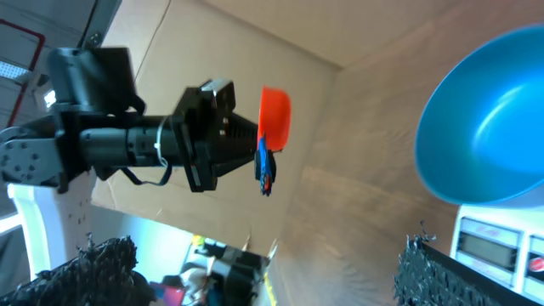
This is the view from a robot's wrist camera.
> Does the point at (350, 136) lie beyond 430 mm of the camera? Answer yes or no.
Yes.
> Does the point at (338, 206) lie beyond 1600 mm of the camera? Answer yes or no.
No.
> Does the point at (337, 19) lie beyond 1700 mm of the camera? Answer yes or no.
No.
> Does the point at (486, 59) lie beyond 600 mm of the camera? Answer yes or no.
No.
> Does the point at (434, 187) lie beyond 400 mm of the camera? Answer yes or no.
No.
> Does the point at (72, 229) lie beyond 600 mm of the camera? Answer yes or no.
No.
